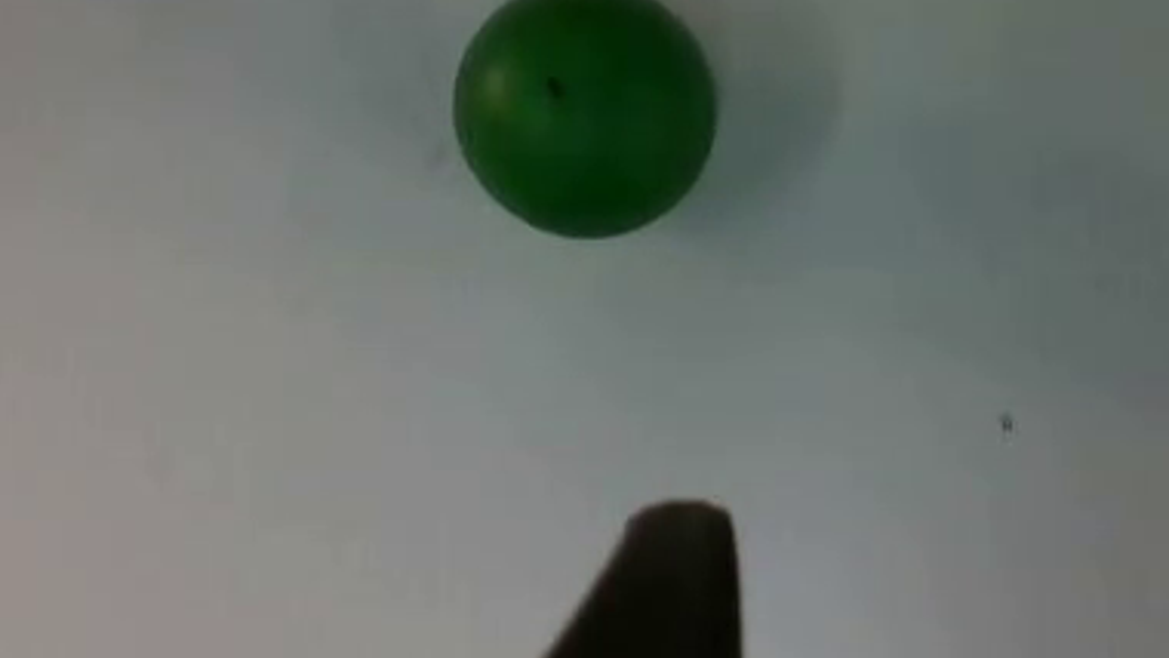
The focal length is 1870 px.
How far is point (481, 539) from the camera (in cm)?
33.4
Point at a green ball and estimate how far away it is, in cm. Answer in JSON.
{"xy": [586, 106], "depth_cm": 30.7}
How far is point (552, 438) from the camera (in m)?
0.337
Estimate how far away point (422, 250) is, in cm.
34.3
